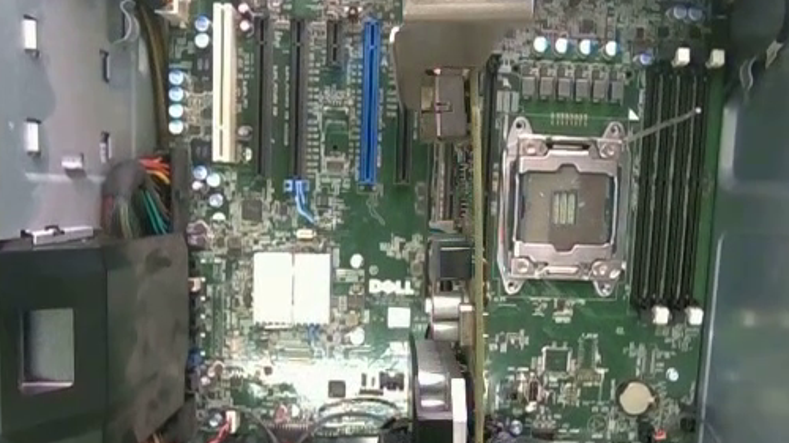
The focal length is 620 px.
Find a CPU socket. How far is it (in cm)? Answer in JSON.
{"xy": [564, 197], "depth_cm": 36.4}
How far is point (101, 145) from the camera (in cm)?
29.4
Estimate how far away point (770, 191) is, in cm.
31.9
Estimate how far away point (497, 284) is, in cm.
37.0
